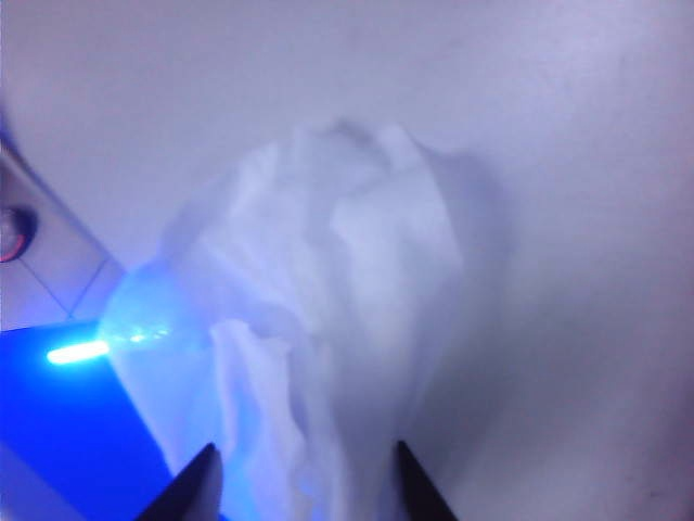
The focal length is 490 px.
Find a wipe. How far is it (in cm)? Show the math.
Position in the image: (326, 252)
Edge pixels: (103, 319), (458, 323)
Size in the image = sqrt((458 - 103)^2 + (323 - 319)^2) = 355 px
True size ≈ 8.7 cm
Distance = focal length * true size / size in the image = 490 * 8.7 / 355 = 12.0 cm
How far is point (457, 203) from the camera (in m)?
0.12
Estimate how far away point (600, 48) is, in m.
0.11
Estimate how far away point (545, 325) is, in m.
0.12
